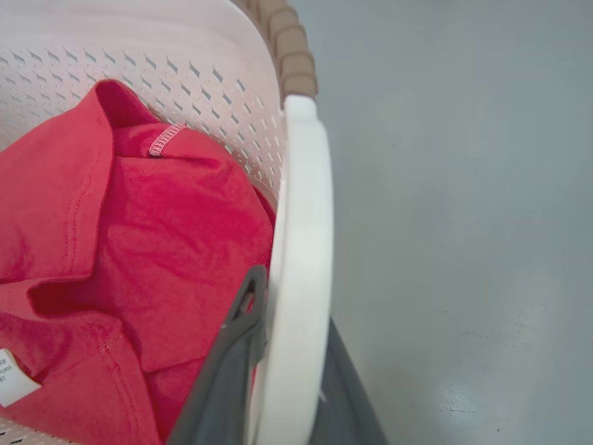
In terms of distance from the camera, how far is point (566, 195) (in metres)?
0.317

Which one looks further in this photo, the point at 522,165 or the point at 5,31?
the point at 522,165

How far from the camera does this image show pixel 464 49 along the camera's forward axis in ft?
1.252

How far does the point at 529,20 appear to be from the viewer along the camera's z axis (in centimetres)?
38.1

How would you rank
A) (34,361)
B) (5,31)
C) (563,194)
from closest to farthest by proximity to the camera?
(34,361) < (5,31) < (563,194)

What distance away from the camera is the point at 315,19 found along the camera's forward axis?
0.359 m

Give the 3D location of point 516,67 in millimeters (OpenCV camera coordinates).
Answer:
(254, -179, 372)

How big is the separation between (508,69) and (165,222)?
1.390ft

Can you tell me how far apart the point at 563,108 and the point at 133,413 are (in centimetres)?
48.2

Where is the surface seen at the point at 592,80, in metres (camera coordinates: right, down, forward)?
(0.330, -0.159, 0.355)

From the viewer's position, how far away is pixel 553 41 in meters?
0.370

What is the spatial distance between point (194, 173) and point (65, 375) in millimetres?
106

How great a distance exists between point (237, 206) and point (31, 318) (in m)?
0.096

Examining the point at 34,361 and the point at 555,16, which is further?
the point at 555,16

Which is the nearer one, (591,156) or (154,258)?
(154,258)

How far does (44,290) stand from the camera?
115 millimetres

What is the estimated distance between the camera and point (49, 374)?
11.6 cm

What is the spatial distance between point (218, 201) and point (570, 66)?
0.443 metres

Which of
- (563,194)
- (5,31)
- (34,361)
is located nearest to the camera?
(34,361)

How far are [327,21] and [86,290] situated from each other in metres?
0.370

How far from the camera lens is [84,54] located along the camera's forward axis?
0.517 feet

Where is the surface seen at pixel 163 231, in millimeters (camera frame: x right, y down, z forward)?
(-62, 4, 137)

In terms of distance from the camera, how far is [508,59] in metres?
0.376
